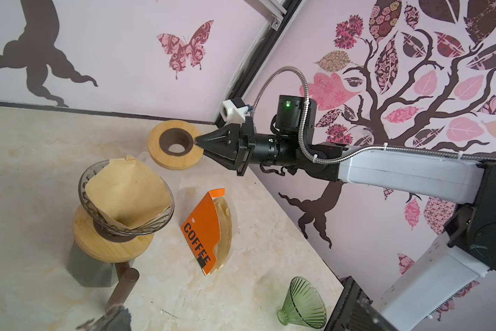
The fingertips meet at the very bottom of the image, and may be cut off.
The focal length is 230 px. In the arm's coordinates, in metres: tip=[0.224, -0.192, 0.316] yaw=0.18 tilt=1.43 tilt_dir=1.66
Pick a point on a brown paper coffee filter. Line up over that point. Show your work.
Brown paper coffee filter: pixel (128, 196)
Where the gripper would land: below the picture
Offset right in the picture ≈ -0.071 m
Offset up in the picture ≈ 0.205 m
Picture right, in the arm's axes = (cos(yaw), sin(yaw)) = (cos(0.18), sin(0.18)) = (0.984, 0.179)
Picture up, in the arm's axes = (-sin(yaw), cos(yaw)) = (-0.179, 0.984)
Move = offset right × picture right + offset up × picture up = -0.071 × (0.984, 0.179) + 0.205 × (-0.179, 0.984) = (-0.107, 0.189) m
New position = tip + move = (0.224, -0.192) + (-0.107, 0.189) = (0.117, -0.003) m
Distance to move = √((-0.107)² + 0.189²) = 0.217 m
Lined up already (within 0.02 m)? 0.217 ≥ 0.02, so no
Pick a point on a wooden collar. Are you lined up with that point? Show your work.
Wooden collar: pixel (111, 246)
Where the gripper would land: below the picture
Offset right in the picture ≈ -0.064 m
Offset up in the picture ≈ 0.150 m
Picture right, in the arm's axes = (cos(yaw), sin(yaw)) = (cos(0.18), sin(0.18)) = (0.984, 0.179)
Picture up, in the arm's axes = (-sin(yaw), cos(yaw)) = (-0.179, 0.984)
Move = offset right × picture right + offset up × picture up = -0.064 × (0.984, 0.179) + 0.150 × (-0.179, 0.984) = (-0.090, 0.136) m
New position = tip + move = (0.224, -0.192) + (-0.090, 0.136) = (0.134, -0.056) m
Distance to move = √((-0.090)² + 0.136²) = 0.163 m
Lined up (within 0.02 m)? 0.163 ≥ 0.02, so no
